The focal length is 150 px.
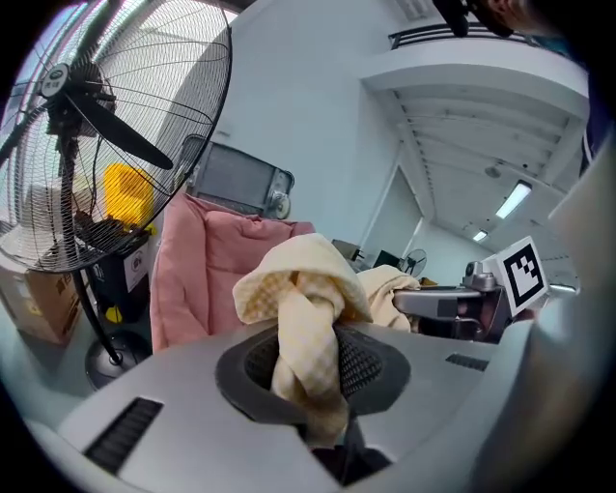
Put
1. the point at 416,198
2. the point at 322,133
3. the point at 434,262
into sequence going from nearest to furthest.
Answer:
1. the point at 322,133
2. the point at 416,198
3. the point at 434,262

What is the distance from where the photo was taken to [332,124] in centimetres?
107.4

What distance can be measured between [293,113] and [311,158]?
1.273ft

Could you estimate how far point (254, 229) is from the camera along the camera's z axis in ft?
1.759

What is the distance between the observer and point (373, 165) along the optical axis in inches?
64.30

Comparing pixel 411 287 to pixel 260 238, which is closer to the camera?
pixel 411 287

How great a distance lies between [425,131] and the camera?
1.458 meters

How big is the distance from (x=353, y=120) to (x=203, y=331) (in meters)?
1.892

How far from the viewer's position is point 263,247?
567 millimetres

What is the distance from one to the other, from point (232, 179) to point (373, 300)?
86.4 cm

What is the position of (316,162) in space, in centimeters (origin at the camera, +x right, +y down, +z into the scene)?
(7.1, -73.9, 118.0)

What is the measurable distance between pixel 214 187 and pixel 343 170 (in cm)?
121.9

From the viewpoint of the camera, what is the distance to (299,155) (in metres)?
1.064

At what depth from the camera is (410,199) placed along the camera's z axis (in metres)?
3.092

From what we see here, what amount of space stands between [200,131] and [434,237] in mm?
6256

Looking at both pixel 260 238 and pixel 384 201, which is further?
pixel 384 201

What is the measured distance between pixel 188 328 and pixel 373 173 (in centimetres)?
216.8

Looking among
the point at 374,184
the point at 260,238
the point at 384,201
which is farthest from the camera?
the point at 384,201

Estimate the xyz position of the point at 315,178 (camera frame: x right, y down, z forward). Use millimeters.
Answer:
(65, -619, 1248)

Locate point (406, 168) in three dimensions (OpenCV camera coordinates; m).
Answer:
(1.889, -1.486, 2.266)

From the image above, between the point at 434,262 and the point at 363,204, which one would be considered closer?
the point at 363,204

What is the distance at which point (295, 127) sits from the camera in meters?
0.930

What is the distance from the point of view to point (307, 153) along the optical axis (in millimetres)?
1093
